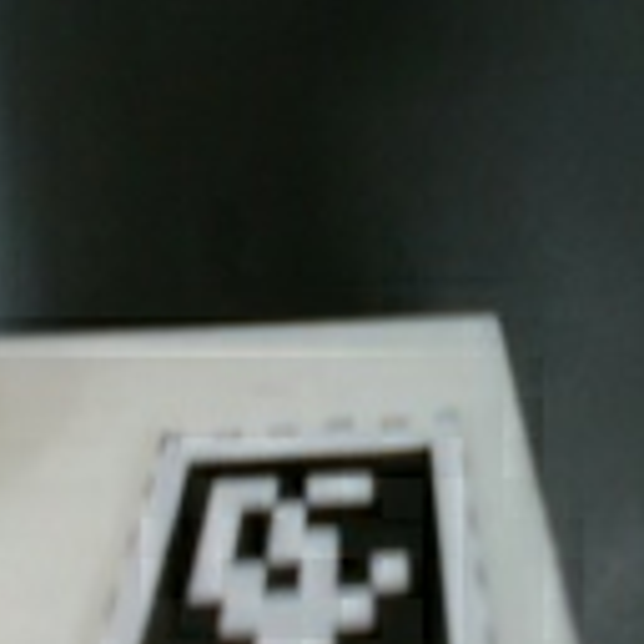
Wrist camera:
From where the picture was taken, the surface at 2,12 is about 12.8cm away.
By my estimate, the surface at 188,77 is 12.7cm from the camera.
Measured from the camera, the surface at 384,183 is 12.8cm away.
A string stretched from the surface at 591,349 to the surface at 530,67 would measure 2.9cm.
The real-world distance between the surface at 2,12 and the surface at 384,183 is approximately 6.0cm.
